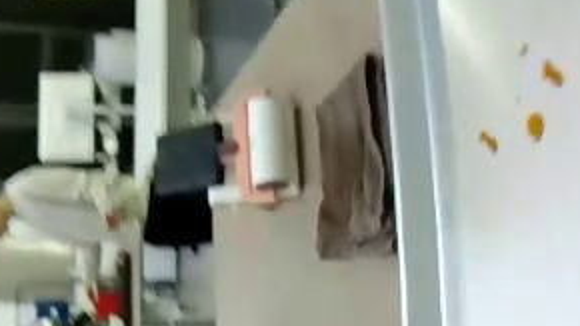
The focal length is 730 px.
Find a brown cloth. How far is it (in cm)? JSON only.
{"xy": [357, 209], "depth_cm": 64.2}
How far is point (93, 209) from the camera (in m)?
2.784
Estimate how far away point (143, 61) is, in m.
2.311
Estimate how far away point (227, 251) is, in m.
1.206
